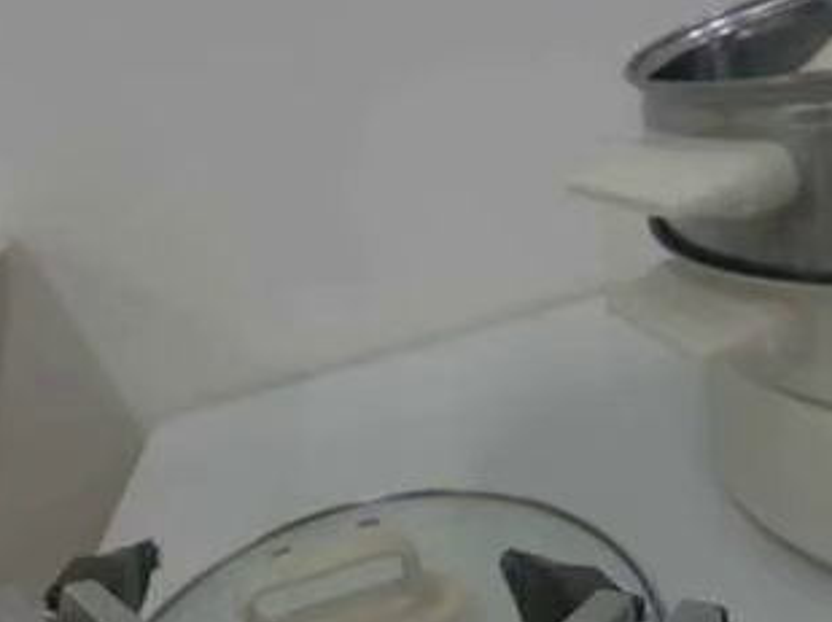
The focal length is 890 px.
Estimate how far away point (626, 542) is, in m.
0.452
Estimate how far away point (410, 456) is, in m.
0.596
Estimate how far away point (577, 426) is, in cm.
56.3
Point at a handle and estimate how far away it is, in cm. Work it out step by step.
Position in the image: (679, 179)
Endpoints: (586, 170), (798, 185)
Apparent size = √((798 − 586)² + (185 − 170)²) = 213 px
Real size ≈ 8.4 cm
Distance from the camera = focal length × real size ÷ apparent size = 890 × 8.4 ÷ 213 = 35.1 cm
